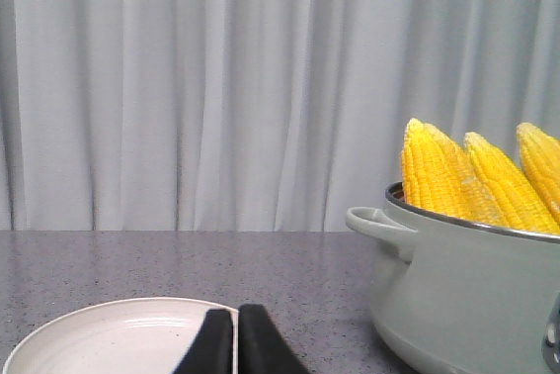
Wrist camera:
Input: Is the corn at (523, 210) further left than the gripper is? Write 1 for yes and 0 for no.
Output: 0
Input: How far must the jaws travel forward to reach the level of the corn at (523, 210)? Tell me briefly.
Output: Still 0.291 meters.
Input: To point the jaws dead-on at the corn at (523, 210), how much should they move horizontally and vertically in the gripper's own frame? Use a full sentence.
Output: It's 0.252 meters to the right and 0.079 meters down in the gripper's frame.
